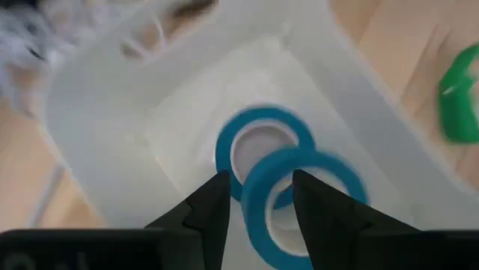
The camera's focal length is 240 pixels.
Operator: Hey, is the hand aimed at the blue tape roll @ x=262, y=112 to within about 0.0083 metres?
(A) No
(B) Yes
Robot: A
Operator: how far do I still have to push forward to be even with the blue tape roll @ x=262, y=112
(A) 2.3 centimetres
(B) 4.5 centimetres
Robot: B
